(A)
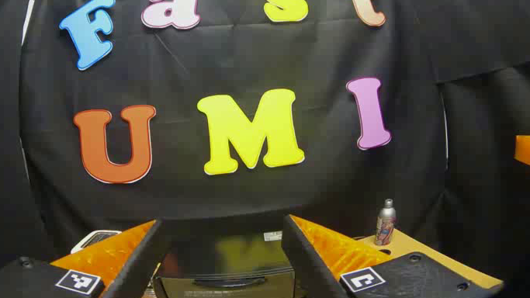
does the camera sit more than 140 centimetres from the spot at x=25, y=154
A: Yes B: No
B
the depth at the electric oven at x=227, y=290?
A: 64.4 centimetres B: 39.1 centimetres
B
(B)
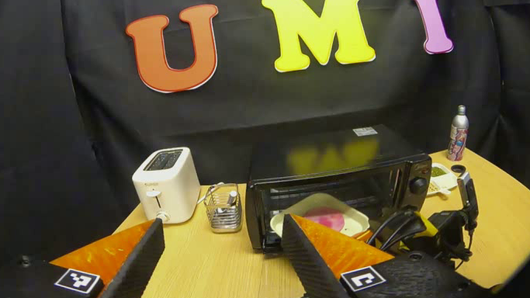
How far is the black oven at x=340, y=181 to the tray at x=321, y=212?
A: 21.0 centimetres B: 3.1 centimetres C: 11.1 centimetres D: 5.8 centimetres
C
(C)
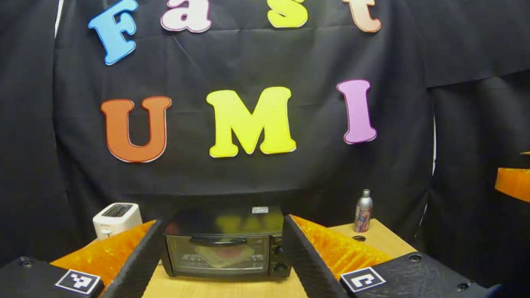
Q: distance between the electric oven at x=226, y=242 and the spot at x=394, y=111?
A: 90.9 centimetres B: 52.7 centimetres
A
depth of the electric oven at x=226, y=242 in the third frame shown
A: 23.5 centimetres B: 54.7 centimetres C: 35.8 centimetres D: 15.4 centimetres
B
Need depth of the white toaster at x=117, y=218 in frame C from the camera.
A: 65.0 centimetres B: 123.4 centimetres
A
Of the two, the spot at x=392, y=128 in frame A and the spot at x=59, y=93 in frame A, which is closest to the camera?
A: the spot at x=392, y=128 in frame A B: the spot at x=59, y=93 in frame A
B
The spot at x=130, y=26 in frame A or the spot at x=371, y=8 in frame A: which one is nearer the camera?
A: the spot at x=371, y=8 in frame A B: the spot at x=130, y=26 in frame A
B
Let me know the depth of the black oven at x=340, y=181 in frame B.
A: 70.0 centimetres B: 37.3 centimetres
B
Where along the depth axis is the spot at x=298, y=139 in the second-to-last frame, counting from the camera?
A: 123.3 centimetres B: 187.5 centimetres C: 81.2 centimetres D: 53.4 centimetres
D
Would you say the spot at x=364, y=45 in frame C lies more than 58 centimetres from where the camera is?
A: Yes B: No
A
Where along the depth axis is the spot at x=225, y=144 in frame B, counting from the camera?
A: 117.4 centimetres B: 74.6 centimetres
B
